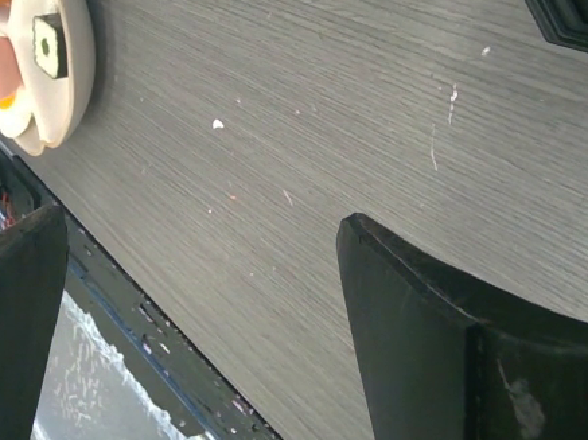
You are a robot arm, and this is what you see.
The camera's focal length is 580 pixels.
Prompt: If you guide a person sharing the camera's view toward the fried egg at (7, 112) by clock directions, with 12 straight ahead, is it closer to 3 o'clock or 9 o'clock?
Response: 9 o'clock.

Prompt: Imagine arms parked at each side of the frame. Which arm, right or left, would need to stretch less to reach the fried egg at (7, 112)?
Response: Left.

